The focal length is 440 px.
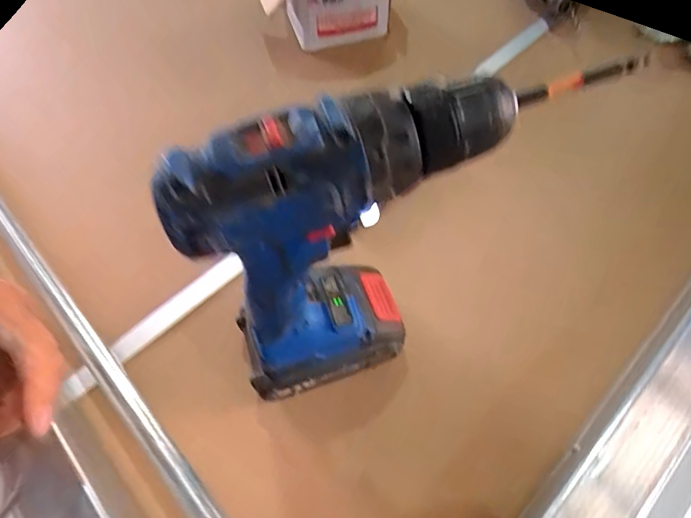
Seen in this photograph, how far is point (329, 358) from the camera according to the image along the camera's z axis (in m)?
0.310

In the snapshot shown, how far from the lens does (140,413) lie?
12.10 inches

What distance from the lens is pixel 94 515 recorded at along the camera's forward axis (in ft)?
0.832

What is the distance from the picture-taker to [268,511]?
299 millimetres

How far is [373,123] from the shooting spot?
0.177 m

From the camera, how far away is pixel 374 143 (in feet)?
0.579

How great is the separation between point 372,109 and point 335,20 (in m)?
0.446

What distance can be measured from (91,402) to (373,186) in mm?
297

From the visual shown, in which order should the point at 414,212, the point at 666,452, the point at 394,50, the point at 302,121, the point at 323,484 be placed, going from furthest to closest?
the point at 394,50 → the point at 414,212 → the point at 323,484 → the point at 666,452 → the point at 302,121

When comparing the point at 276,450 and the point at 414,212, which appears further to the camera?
the point at 414,212

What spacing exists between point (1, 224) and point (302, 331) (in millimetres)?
305

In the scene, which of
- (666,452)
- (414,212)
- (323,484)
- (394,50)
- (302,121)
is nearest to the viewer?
(302,121)

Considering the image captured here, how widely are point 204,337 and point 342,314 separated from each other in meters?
0.133

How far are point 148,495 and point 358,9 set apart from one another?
55.9cm

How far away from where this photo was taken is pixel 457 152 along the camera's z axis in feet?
0.670

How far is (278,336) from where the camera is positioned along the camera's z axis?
0.286 metres

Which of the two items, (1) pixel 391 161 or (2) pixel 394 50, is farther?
(2) pixel 394 50

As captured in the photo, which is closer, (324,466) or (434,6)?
(324,466)

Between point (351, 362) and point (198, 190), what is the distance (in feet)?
0.642

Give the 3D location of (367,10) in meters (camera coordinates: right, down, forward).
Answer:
(0.028, -0.313, 0.558)

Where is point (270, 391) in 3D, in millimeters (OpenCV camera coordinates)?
(-54, 96, 321)

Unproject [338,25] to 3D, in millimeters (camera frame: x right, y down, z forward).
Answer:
(-9, -295, 562)

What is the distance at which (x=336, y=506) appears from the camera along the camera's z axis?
0.301 m
